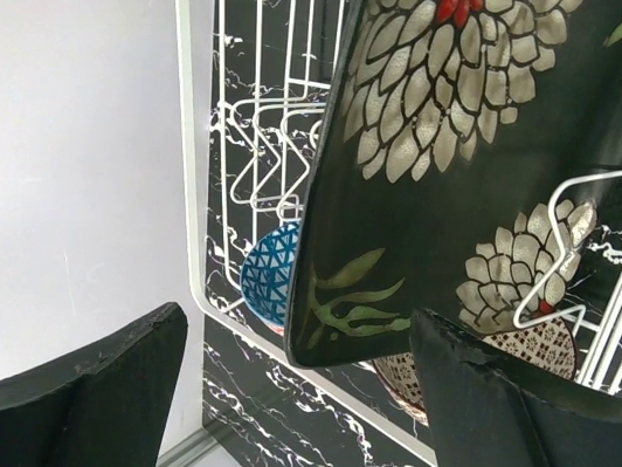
1. Say whether the blue bowl at pixel x=267, y=277 is located less than 81 centimetres from the camera that shot this. Answer yes or no.
yes
2. Say whether the black square plate at pixel x=477, y=143 is located less than 43 centimetres from the camera that shot this. Answer yes or no.
yes
3. Say whether the spot at x=513, y=444 is located less than 20 centimetres from the camera that shot this. Answer yes or no.
yes
4. Say whether the spot at x=510, y=400 is located less than 3 centimetres from the camera that shot this. Answer yes or no.
no
5. Say whether the spot at x=117, y=464 is located less than 19 centimetres from the camera that shot this. Answer yes or no.
yes
6. Say whether the spot at x=305, y=40 is located less than 20 centimetres from the camera that shot this. Answer yes or no.
no
7. Work out how far the spot at x=378, y=345 is from the camera's viewpoint. Report lengths in cm. A rough figure will do. Leave out the unit.
19
8. Estimate the camera's range to the spot at x=303, y=332. Report lengths in cm. A rough figure will do. Leave out the unit.
16
